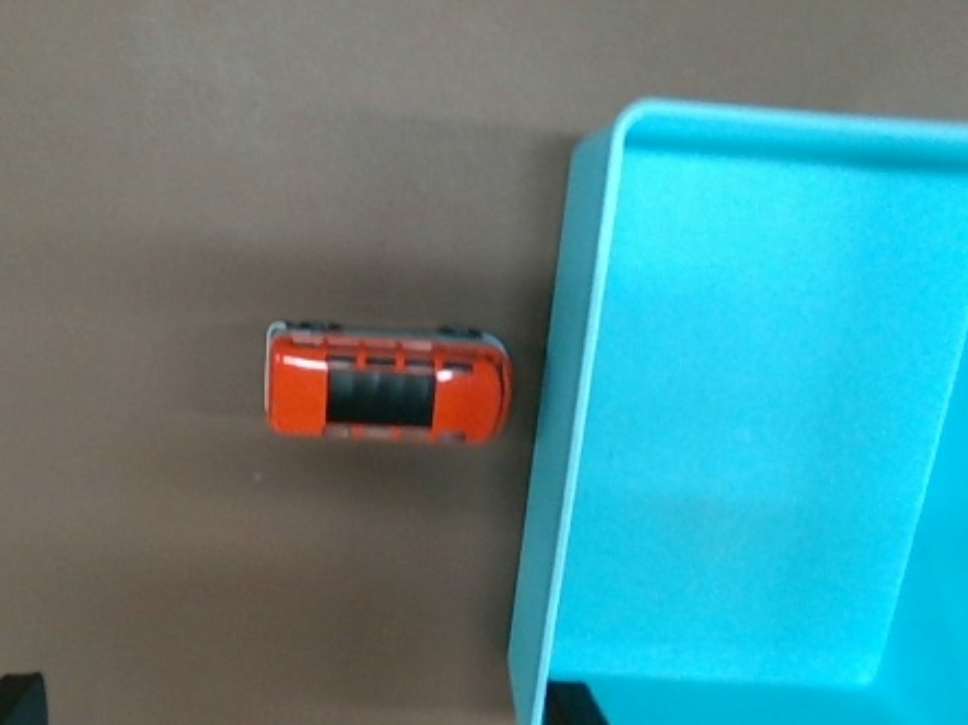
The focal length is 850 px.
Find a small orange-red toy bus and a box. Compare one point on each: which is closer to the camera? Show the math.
Small orange-red toy bus: at (341, 381), depth ≈ 38.8 cm
Box: at (787, 560), depth ≈ 47.4 cm
Comparison: 38.8 < 47.4
Closer: small orange-red toy bus
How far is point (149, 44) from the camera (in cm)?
39.9
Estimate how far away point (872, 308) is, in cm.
43.7
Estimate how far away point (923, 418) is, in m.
0.453
